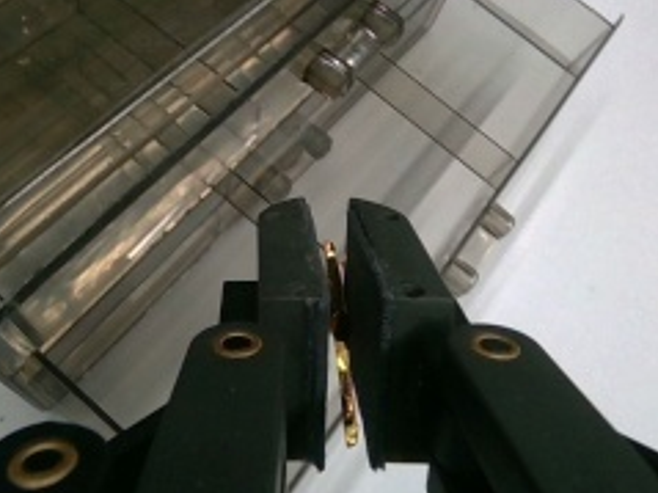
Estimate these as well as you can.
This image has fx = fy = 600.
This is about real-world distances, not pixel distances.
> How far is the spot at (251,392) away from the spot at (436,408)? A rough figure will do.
around 3 centimeters
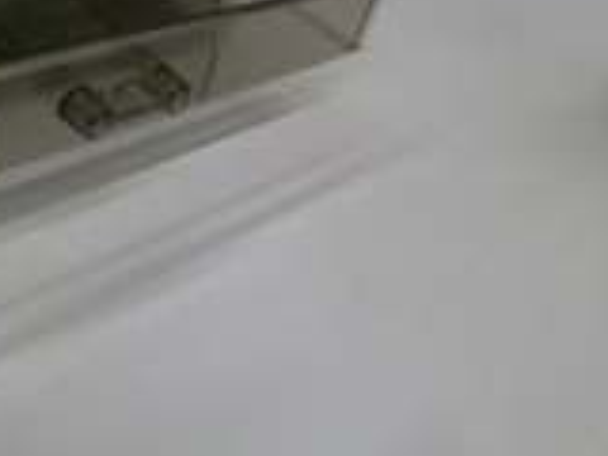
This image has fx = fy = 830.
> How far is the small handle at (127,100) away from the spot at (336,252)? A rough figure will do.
around 9 centimeters
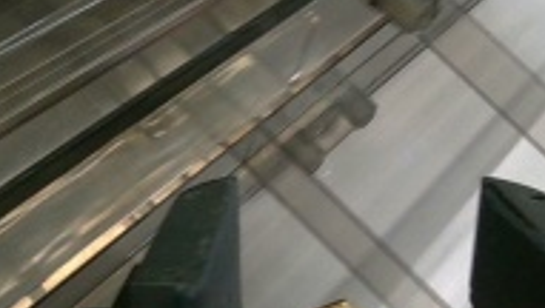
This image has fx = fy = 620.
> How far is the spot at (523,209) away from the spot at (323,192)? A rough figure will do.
around 11 centimeters
